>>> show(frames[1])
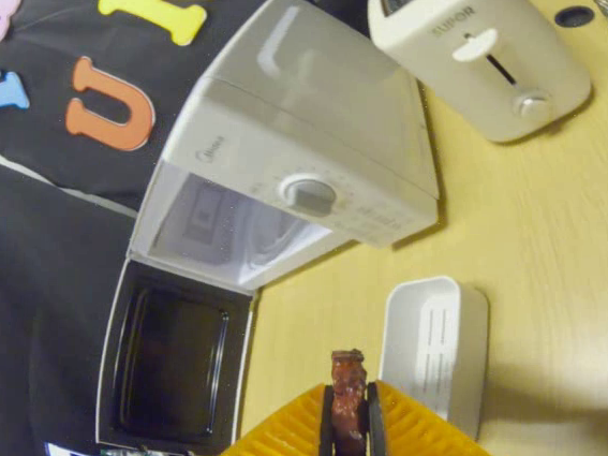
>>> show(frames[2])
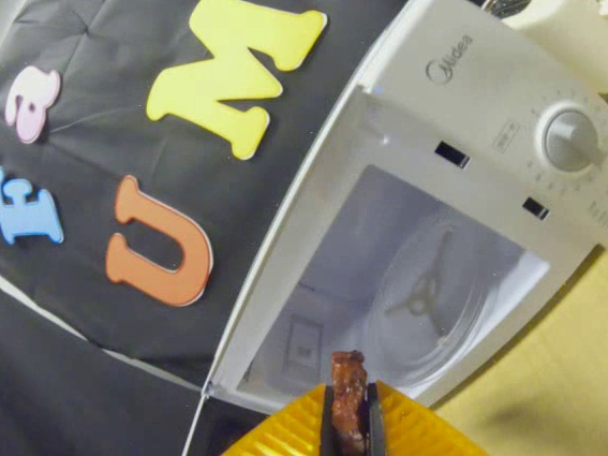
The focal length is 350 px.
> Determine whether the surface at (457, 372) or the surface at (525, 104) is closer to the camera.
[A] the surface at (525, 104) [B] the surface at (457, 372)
A
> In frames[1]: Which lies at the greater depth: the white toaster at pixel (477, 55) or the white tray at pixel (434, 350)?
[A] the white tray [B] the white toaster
A
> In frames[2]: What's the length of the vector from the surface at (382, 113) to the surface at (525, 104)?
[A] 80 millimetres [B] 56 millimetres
A
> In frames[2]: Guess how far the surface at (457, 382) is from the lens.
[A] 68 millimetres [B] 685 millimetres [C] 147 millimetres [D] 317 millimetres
D
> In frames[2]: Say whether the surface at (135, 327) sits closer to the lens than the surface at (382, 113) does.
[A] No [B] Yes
A
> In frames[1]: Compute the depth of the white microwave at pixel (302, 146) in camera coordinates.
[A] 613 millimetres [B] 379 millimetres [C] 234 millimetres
C
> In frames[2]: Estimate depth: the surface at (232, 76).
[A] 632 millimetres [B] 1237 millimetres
A
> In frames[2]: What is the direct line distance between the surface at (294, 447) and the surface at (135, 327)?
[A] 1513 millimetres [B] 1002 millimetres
B
